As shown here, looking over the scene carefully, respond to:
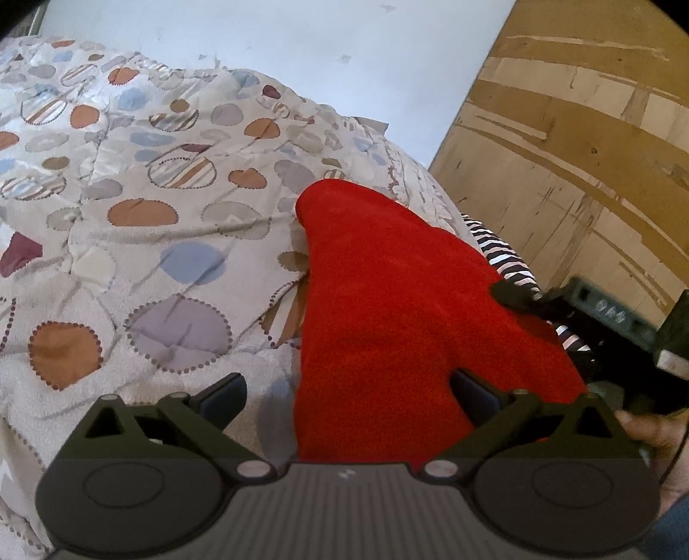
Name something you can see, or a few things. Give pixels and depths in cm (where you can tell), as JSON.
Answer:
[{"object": "red fleece garment", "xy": [388, 309]}, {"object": "patterned quilt", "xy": [129, 193], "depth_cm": 24.1}, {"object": "pale wall", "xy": [300, 38], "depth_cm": 101.1}, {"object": "wooden panel", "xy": [580, 129], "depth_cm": 69.4}]

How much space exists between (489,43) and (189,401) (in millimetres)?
1795

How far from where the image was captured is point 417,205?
52.4 cm

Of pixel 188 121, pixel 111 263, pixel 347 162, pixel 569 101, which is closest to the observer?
pixel 111 263

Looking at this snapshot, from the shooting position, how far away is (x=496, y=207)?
103.8 cm

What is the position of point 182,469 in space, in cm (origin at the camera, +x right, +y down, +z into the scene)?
(-3.5, 3.6, 5.3)

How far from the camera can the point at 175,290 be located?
0.611ft

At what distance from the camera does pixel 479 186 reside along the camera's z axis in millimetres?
1138

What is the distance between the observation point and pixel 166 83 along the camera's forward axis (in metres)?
0.385

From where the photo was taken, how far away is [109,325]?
146 millimetres

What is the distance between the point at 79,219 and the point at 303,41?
1324 mm

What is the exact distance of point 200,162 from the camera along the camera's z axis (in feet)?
1.072

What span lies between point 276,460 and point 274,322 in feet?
0.306

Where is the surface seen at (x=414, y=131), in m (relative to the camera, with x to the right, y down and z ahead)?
(0.313, -0.802, 1.365)

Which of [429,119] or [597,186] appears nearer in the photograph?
[597,186]

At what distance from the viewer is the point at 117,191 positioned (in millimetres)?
235

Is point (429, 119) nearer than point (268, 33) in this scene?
No

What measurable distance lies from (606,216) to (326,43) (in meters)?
1.243
